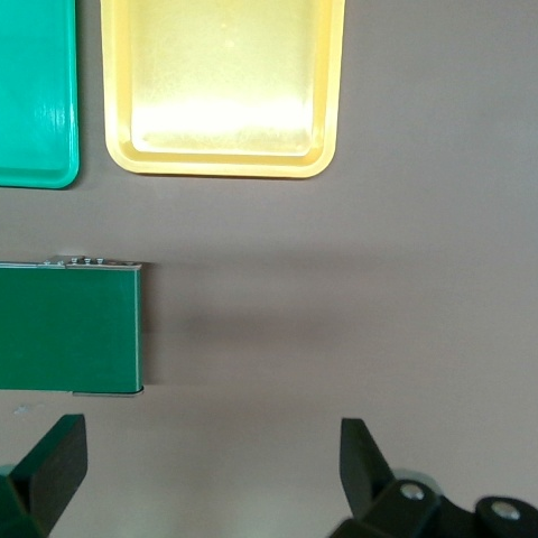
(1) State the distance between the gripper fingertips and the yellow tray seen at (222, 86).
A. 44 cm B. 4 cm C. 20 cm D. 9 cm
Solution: A.
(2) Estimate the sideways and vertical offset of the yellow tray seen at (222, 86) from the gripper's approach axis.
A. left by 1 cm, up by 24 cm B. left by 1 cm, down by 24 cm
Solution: A.
